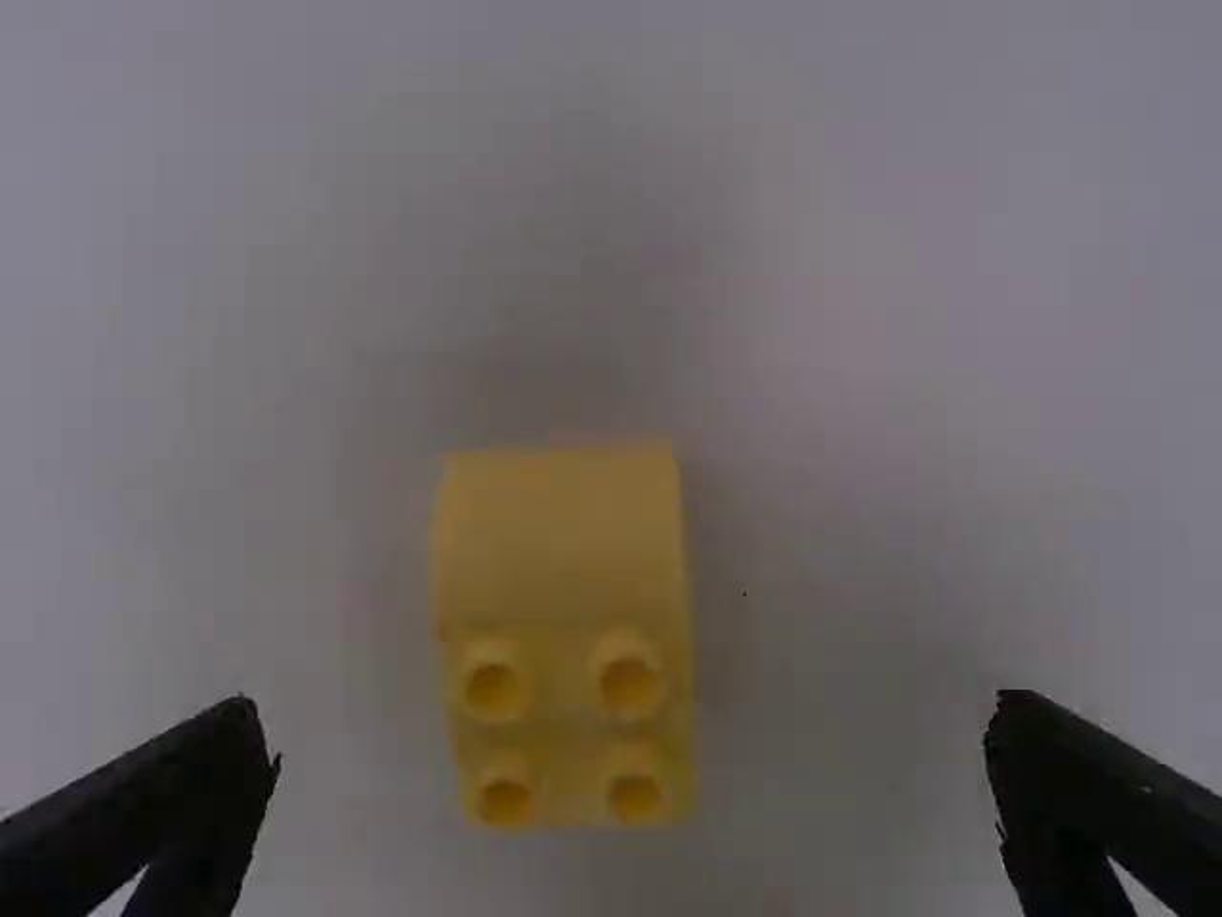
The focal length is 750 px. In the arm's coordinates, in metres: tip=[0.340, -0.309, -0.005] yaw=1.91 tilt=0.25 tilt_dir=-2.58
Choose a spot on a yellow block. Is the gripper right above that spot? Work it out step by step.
Yellow block: at (569, 642)
Spot straight below the gripper: (631, 736)
Error right in the picture ~ -0.007 m
Error up in the picture ~ 0.014 m
Picture right, in the arm's axes = (cos(yaw), sin(yaw)) = (cos(1.91), sin(1.91)) = (-0.333, 0.943)
Picture up, in the arm's axes = (-sin(yaw), cos(yaw)) = (-0.943, -0.333)
Move = error right * picture right + error up * picture up = -0.007 * (-0.333, 0.943) + 0.014 * (-0.943, -0.333) = (-0.011, -0.011) m
New position = tip + move = (0.340, -0.309) + (-0.011, -0.011) = (0.329, -0.320) m
Length of the move = sqrt((-0.011)**2 + (-0.011)**2) = 0.016 m
Lined up (within 0.02 m)? 0.016 < 0.02, so yes
